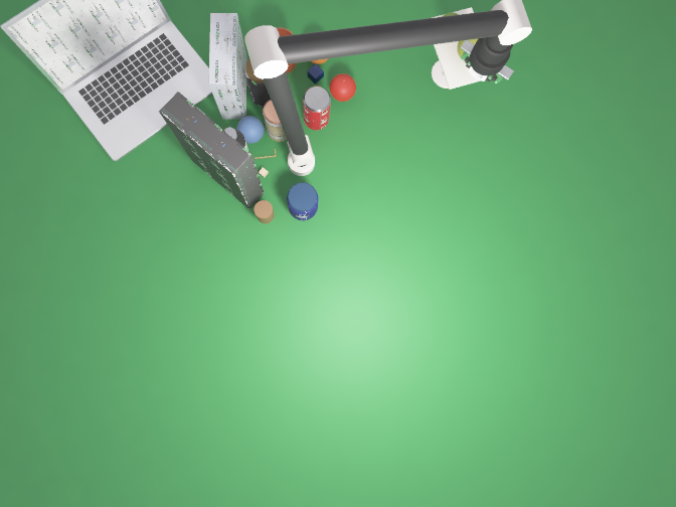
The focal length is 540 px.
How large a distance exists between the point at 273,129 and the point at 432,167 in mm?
416

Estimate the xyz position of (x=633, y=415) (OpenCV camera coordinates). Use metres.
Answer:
(0.719, 0.396, 1.324)

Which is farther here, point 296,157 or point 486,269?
point 486,269

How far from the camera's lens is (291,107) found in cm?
98.1

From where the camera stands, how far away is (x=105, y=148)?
52.68 inches

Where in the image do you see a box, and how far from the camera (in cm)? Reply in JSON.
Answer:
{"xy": [213, 150], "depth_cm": 105.2}

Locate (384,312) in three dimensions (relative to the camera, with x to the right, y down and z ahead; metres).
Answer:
(0.114, 0.145, 1.328)

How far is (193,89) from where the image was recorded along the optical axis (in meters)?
1.37

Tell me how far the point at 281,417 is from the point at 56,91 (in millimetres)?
996

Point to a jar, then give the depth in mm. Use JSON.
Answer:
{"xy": [302, 201], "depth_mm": 1253}

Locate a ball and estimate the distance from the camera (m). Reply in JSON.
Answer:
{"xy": [250, 129], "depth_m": 1.311}

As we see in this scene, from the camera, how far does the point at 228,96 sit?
124.5 centimetres

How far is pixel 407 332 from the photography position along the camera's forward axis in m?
1.32

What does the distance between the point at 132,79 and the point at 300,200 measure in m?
0.55

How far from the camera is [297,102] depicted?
1.40 meters

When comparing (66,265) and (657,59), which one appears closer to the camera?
(66,265)

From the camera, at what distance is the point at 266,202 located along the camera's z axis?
1.29 metres

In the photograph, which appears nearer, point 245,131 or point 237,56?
point 237,56

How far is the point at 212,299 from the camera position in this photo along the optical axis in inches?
51.56

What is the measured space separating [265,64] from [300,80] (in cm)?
64.6
